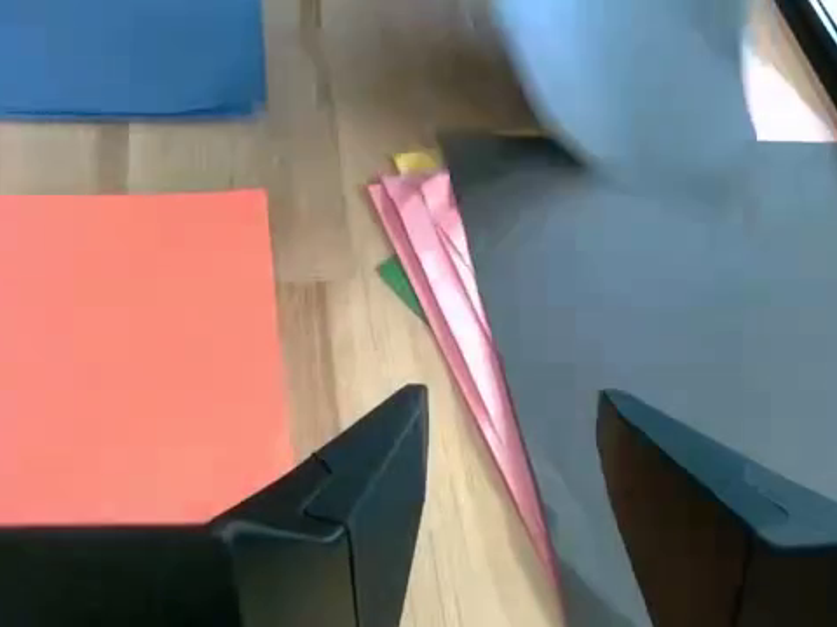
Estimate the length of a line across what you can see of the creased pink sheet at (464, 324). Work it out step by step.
Real size ≈ 16.9 cm
Edges: (405, 176), (547, 530)
Size in pixels = √((547 − 405)² + (530 − 176)²) = 381 px
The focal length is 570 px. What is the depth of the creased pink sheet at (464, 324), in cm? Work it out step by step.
Depth = focal length × real size / size in pixels = 570 × 16.9 / 381 = 25.3 cm
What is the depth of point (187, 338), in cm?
21.0
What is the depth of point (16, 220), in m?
0.210
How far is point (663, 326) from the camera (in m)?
0.275
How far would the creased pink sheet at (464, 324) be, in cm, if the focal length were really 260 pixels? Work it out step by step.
Depth = focal length × real size / size in pixels = 260 × 16.9 / 381 = 11.5 cm
